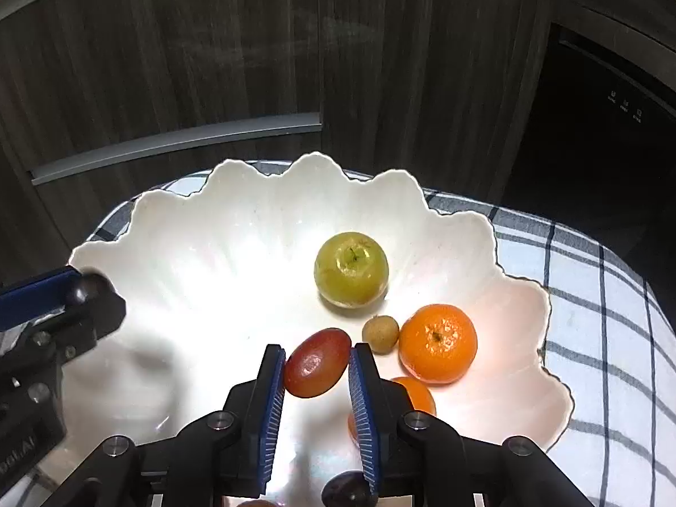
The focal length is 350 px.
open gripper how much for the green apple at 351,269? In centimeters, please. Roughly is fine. approx. 5 centimeters
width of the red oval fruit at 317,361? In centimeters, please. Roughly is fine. approx. 2 centimeters
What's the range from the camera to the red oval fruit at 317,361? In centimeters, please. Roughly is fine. approx. 11 centimeters
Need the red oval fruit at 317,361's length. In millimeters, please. approx. 29 millimeters
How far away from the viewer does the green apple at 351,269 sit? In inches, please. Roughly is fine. approx. 8 inches
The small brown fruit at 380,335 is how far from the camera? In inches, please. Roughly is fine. approx. 8 inches
